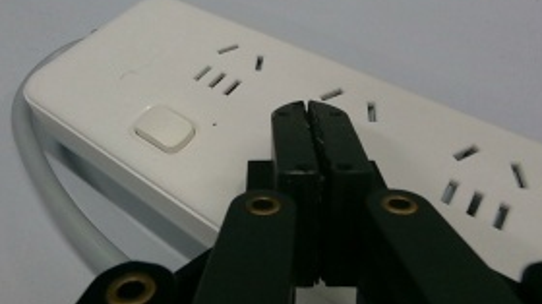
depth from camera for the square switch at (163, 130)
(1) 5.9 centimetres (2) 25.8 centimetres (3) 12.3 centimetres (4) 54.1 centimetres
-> 3
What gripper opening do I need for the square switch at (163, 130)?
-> 1.1 centimetres
